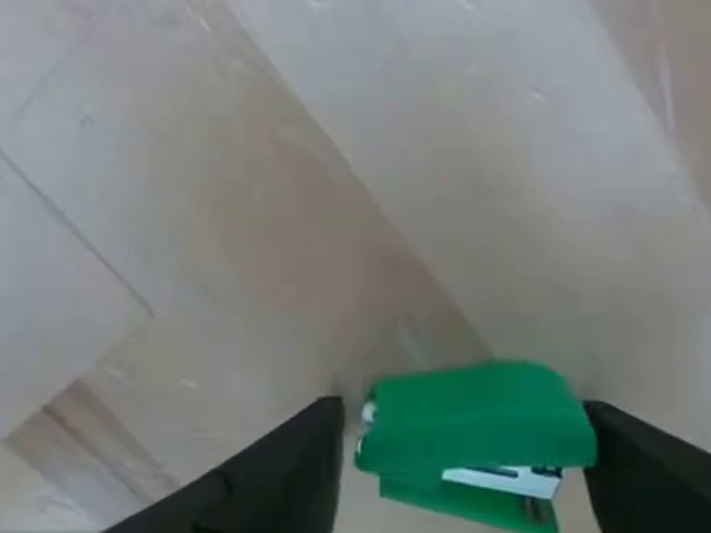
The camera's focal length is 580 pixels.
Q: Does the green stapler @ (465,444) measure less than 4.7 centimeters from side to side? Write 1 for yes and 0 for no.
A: 1
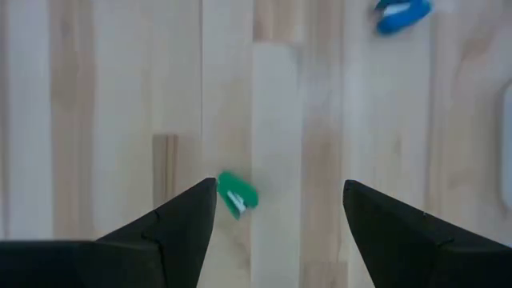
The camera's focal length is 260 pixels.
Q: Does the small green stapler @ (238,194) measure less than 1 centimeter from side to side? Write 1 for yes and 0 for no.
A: 0
